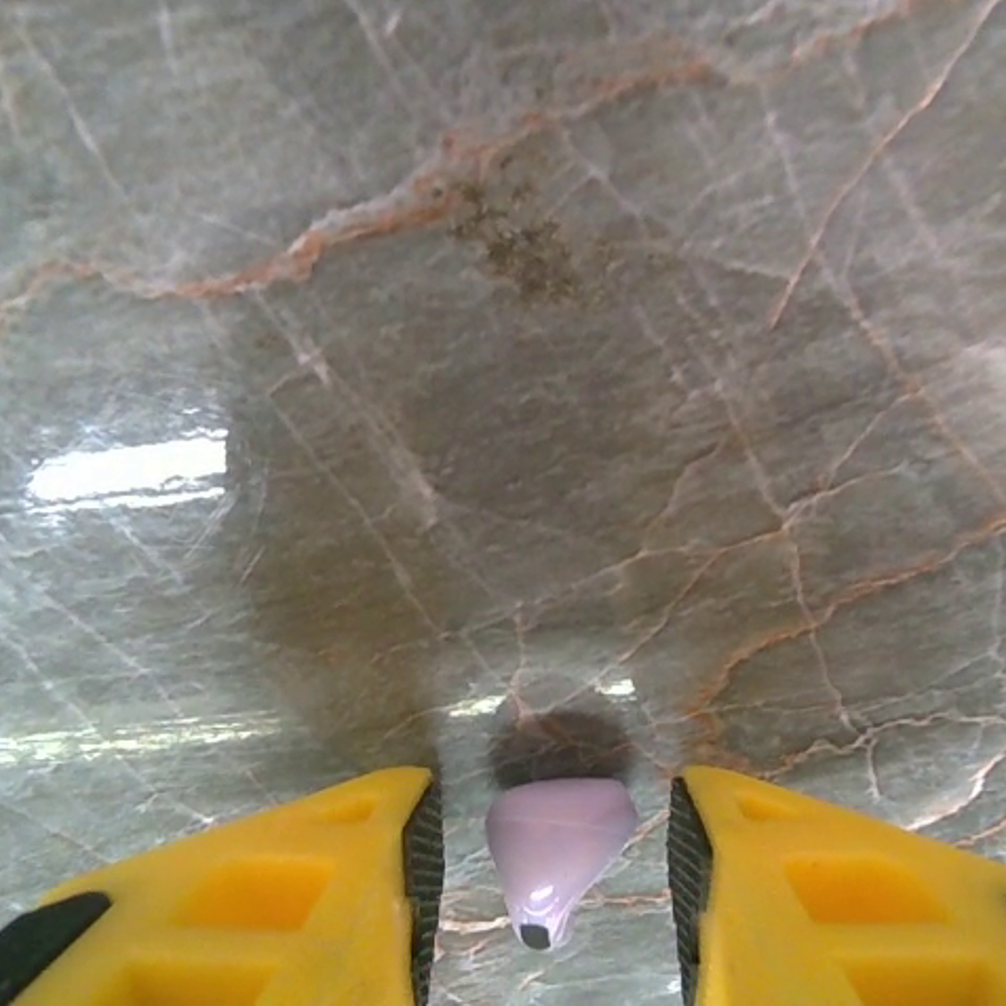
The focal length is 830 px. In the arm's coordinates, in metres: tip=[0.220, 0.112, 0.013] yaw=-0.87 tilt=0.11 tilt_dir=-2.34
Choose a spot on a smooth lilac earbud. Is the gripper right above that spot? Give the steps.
Smooth lilac earbud: at (553, 832)
Spot straight below the gripper: (558, 803)
Error right in the picture ≈ 0.000 m
Error up in the picture ≈ 0.001 m
Picture right, in the arm's axes = (cos(yaw), sin(yaw)) = (cos(-0.87), sin(-0.87)) = (0.645, -0.764)
Picture up, in the arm's axes = (-sin(yaw), cos(yaw)) = (0.764, 0.645)
Move = error right × picture right + error up × picture up = 0.000 × (0.645, -0.764) + 0.001 × (0.764, 0.645) = (0.001, 0.001) m
New position = tip + move = (0.220, 0.112) + (0.001, 0.001) = (0.221, 0.113) m
Length of the move = √(0.001² + 0.001²) = 0.001 m
Lined up (within 0.02 m)? 0.001 < 0.02, so yes
